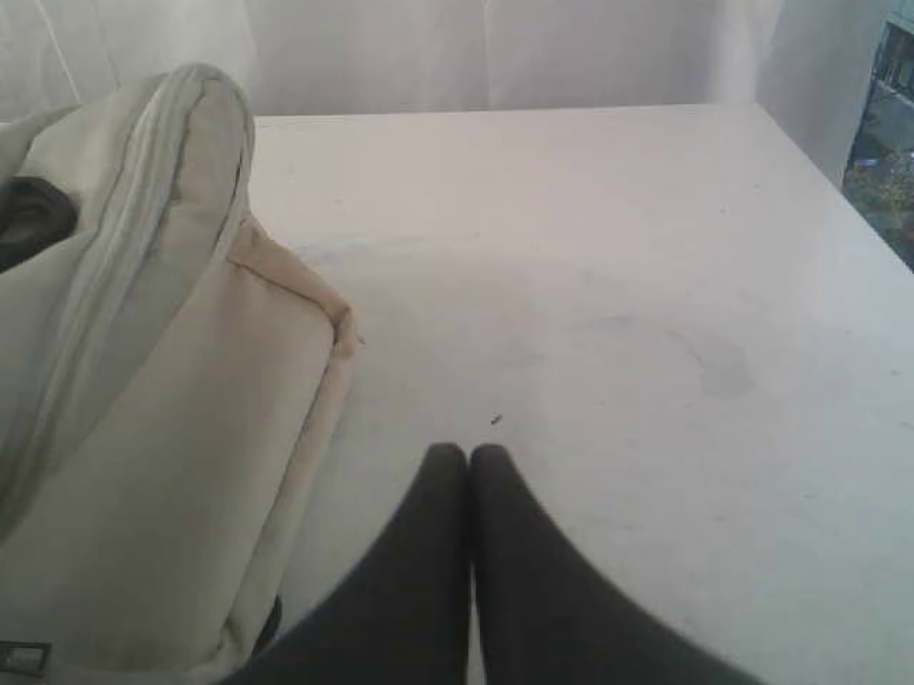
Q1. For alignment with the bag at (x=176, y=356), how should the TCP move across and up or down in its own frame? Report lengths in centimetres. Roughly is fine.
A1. 13 centimetres left and 6 centimetres down.

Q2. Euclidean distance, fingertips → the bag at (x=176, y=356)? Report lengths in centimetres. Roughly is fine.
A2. Approx. 24 centimetres.

